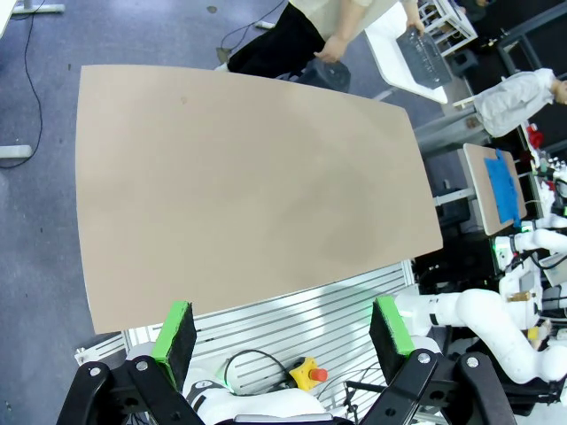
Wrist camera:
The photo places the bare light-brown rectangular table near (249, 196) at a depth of 756 mm.
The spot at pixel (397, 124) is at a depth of 1175 mm.
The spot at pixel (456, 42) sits 3698 mm from the camera.
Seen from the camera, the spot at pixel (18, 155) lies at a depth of 1122 mm.
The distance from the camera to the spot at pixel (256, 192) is 767 mm.
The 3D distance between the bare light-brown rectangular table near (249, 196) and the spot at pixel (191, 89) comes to 305 mm.
